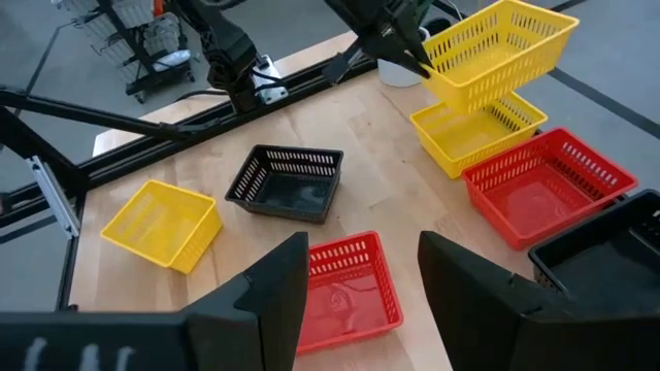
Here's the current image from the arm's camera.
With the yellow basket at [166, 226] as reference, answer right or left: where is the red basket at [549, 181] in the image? Right
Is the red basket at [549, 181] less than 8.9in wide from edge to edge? Yes
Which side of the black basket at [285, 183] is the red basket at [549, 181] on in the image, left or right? Right
